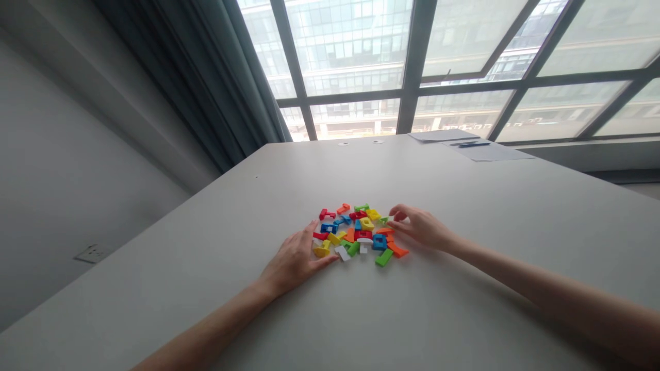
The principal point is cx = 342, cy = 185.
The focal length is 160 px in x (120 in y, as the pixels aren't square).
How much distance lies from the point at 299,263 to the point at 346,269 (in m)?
0.081

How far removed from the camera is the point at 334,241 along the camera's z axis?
325mm

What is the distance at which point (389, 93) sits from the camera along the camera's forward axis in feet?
4.017

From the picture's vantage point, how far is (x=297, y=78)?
43.71 inches

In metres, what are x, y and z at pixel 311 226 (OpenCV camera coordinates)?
(-0.062, 0.108, 0.318)

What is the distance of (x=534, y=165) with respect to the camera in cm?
55.2

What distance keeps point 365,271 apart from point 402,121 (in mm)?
1429

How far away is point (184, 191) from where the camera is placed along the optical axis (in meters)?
1.321

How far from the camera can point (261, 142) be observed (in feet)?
4.105

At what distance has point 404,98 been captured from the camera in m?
1.185

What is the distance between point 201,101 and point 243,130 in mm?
288

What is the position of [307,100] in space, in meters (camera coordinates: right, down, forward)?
(-0.271, -0.852, 1.211)

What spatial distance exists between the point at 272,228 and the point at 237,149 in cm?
96.6

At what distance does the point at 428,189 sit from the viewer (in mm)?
578

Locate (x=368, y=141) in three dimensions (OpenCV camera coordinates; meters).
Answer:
(0.145, -0.338, 0.929)

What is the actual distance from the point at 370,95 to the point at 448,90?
0.555 metres

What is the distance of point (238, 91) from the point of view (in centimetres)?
98.5

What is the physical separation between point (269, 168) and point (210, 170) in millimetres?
904
